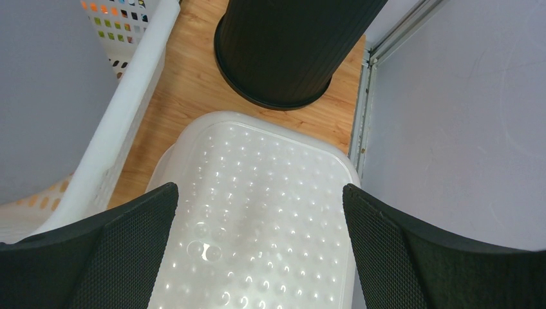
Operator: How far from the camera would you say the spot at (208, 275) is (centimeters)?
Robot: 25.5 cm
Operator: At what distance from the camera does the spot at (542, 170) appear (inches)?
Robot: 10.6 in
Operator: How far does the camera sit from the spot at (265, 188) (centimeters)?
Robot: 29.9 cm
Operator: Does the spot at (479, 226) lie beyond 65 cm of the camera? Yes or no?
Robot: No
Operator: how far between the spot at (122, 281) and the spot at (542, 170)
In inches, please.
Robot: 14.3 in
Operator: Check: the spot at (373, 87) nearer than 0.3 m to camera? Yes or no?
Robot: No
